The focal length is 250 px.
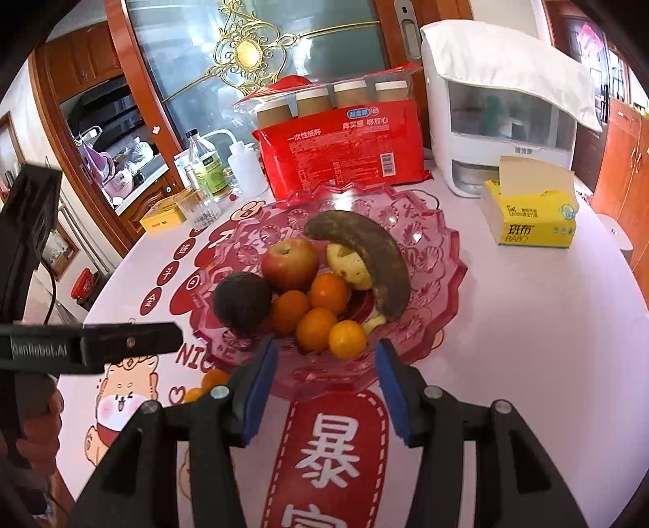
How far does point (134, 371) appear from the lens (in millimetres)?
275

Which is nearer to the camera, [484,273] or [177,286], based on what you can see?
[484,273]

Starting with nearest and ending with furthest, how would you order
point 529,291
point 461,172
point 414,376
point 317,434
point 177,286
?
1. point 414,376
2. point 317,434
3. point 529,291
4. point 461,172
5. point 177,286

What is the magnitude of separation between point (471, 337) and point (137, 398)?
1.392 feet

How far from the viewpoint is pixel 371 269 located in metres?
0.21

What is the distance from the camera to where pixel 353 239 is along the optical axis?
0.698 feet

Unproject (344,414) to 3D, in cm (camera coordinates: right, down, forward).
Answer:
(1.7, 11.9, 19.6)

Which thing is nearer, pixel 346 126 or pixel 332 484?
pixel 332 484

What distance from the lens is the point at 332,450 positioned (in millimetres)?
176

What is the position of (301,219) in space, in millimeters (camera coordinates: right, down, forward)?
(-33, -81, 331)

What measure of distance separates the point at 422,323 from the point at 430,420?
124 millimetres

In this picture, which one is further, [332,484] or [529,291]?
[529,291]

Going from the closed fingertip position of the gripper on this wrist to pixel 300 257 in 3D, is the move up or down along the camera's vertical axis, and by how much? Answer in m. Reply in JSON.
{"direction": "up", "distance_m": 0.059}

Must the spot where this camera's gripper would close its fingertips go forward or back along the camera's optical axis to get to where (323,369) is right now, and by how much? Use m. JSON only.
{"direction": "forward", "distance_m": 0.054}

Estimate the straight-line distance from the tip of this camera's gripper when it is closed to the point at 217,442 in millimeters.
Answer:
83

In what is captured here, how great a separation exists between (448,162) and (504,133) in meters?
0.11

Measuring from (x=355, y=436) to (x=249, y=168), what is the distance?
0.51 metres

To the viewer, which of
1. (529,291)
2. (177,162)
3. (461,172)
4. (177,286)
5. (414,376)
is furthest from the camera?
(177,162)

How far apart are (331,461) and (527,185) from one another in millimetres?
396

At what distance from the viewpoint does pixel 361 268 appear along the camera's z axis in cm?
23.5

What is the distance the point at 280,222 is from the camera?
1.078 ft

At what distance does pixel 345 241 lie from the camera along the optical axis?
0.722 feet

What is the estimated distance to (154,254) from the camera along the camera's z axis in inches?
19.14

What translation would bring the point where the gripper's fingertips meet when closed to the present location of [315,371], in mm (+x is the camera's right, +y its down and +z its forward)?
(-9, 35, 53)

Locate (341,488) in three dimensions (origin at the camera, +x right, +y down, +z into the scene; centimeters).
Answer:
(1.3, 17.2, 15.0)

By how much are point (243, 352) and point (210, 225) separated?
0.38 meters

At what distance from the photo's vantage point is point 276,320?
235 millimetres
